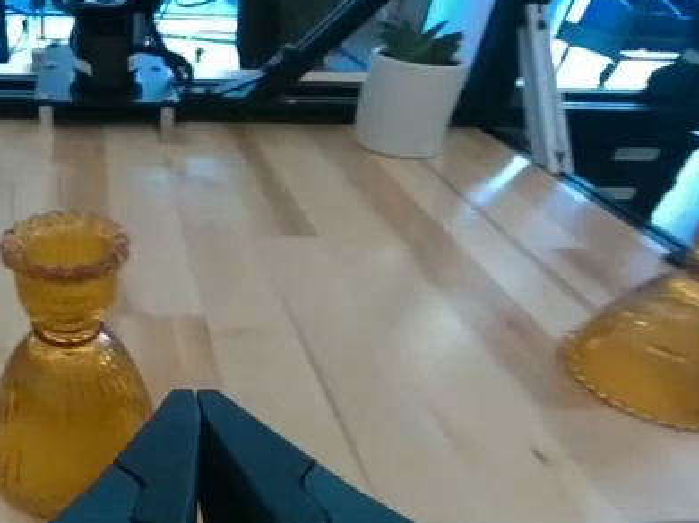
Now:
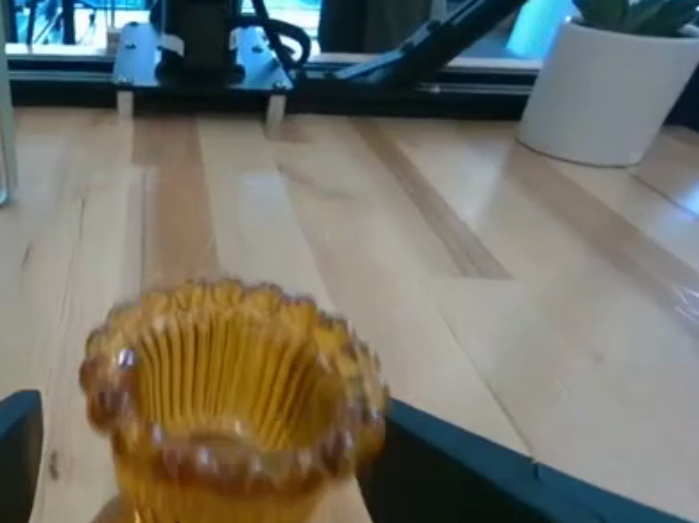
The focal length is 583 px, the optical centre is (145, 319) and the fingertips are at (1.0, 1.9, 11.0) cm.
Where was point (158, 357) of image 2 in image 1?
[37, 245]
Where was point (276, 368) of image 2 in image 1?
[93, 245]
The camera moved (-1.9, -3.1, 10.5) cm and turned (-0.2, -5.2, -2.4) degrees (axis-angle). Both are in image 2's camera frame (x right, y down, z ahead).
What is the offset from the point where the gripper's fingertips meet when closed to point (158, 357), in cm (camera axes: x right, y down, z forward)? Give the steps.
Same point in image 1: (37, 245)
Lens distortion: small
Corrected for the turn = (37, 245) rotated by (0.2, 5.2, 2.4) degrees = (94, 241)
Disparity in y = 241 − 357 = -116 px
Pixels from centre = 241 − 319 = -78 px
Depth = (focal length × move down − pixels from centre × move ahead) ÷ disparity = (583 × (-3.1) − (-78) × 10.5) ÷ (-116) = (-1807.3 − (-819)) ÷ (-116) = -988.3 ÷ (-116) = 8.5 cm
Right of the camera = (x − centre x) × depth ÷ focal length = (158 − 145) × 8.5 ÷ 583 = 0.2 cm
Down from the camera = (y − centre y) × depth ÷ focal length = (357 − 319) × 8.5 ÷ 583 = 0.6 cm
From the fingertips = (right, down, depth) − fingertips = (0.2, 0.6, 8.5) − (1.0, 1.9, 11.0) = (-0.8, -1.3, -2.5) cm
If I closed now, would that point be between the fingertips? no
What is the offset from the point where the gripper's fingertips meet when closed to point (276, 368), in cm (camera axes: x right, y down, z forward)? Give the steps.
Same point in image 1: (93, 245)
Lens distortion: small
Corrected for the turn = (93, 245) rotated by (0.2, 5.2, 2.4) degrees = (149, 242)
Disparity in x = 149 − 276 = -127 px
Pixels from centre = 149 − 145 = 4 px
Depth = (focal length × move right − pixels from centre × move ahead) ÷ disparity = (583 × (-1.9) − 4 × 10.5) ÷ (-127) = (-1107.7 − 42) ÷ (-127) = -1149.7 ÷ (-127) = 9.1 cm
Right of the camera = (x − centre x) × depth ÷ focal length = (276 − 145) × 9.1 ÷ 583 = 2.0 cm
Down from the camera = (y − centre y) × depth ÷ focal length = (368 − 319) × 9.1 ÷ 583 = 0.8 cm
From the fingertips = (right, down, depth) − fingertips = (2.0, 0.8, 9.1) − (1.0, 1.9, 11.0) = (1.0, -1.1, -1.9) cm
If I closed now, would that point be between the fingertips? maybe
